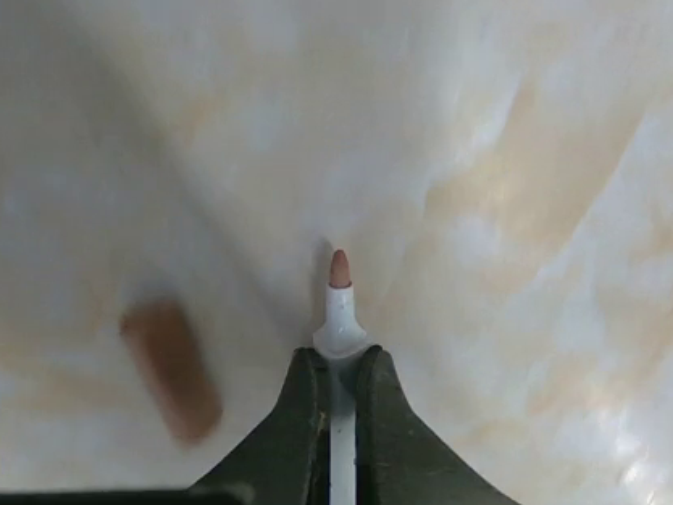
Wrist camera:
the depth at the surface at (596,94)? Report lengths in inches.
5.0 inches
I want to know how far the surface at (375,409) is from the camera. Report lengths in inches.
4.2 inches
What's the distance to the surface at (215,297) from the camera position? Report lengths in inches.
5.7 inches
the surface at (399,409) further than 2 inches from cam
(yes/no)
yes
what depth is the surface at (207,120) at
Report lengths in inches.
5.1 inches
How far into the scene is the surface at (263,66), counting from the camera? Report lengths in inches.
5.0 inches
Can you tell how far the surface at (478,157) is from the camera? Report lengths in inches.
5.2 inches
